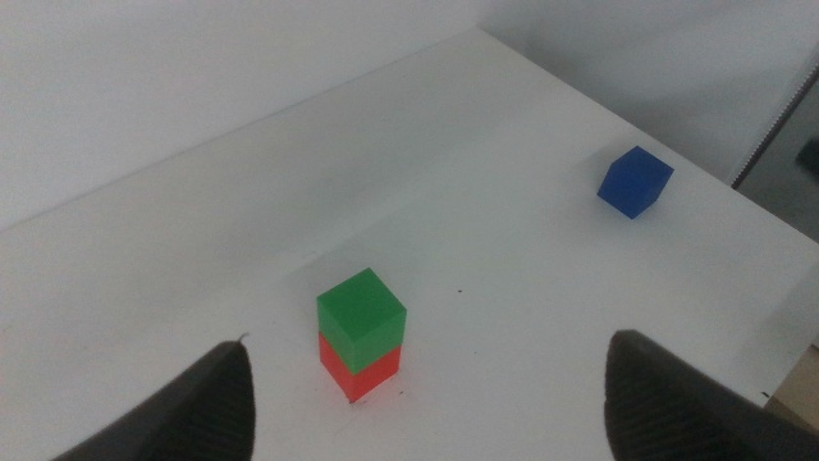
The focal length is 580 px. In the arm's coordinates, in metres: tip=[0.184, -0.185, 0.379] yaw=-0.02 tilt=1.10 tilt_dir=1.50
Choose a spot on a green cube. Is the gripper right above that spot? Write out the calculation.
Green cube: pixel (362, 313)
Where the gripper would land: below the picture
Gap right in the picture ~ -0.019 m
Gap up in the picture ~ 0.183 m
Picture right, in the arm's axes = (cos(yaw), sin(yaw)) = (cos(-0.02), sin(-0.02)) = (1.000, -0.020)
Picture up, in the arm's axes = (-sin(yaw), cos(yaw)) = (0.020, 1.000)
Move = gap right * picture right + gap up * picture up = -0.019 * (1.000, -0.020) + 0.183 * (0.020, 1.000) = (-0.015, 0.183) m
Goal = tip + move = (0.184, -0.185) + (-0.015, 0.183) = (0.169, -0.002) m
Length of the move = sqrt((-0.015)**2 + 0.183**2) = 0.184 m
Lined up (within 0.02 m)? 0.184 >= 0.02, so no
